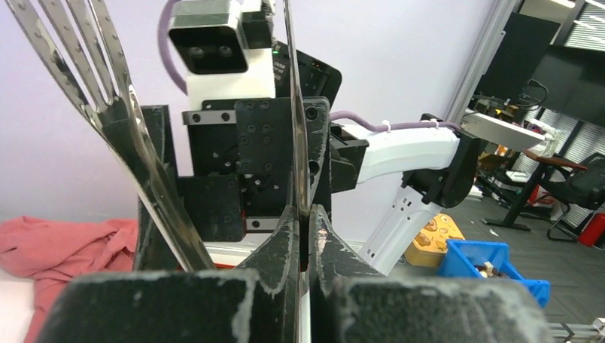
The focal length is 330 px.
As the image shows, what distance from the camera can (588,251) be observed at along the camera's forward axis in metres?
3.006

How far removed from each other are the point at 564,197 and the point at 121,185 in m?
3.819

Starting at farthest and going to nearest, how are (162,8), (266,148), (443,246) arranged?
(443,246)
(162,8)
(266,148)

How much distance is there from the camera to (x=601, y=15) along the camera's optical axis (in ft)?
11.371

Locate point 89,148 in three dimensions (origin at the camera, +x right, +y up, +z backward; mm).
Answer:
(-454, 48, -698)

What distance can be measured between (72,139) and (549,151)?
3510 millimetres

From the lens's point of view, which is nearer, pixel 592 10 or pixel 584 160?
pixel 584 160

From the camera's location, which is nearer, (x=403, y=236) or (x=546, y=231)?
(x=403, y=236)

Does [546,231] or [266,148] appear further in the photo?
[546,231]

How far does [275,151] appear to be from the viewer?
213mm

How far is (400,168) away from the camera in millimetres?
409

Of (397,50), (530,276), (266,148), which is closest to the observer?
(266,148)

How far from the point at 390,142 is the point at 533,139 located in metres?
0.824

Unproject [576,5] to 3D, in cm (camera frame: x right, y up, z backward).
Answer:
(314.3, 190.2, -361.4)

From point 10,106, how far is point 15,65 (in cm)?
8.3

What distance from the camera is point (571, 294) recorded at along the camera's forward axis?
2279 mm

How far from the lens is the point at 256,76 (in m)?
0.217

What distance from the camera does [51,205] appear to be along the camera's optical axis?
742 millimetres

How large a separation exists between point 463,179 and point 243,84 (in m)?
0.376

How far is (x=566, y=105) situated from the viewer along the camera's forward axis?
3496 mm

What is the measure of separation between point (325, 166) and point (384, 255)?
14.12 inches

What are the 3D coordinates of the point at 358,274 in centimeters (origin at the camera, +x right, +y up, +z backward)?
(1.3, -2.3, -7.3)

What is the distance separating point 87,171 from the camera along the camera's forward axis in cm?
71.9
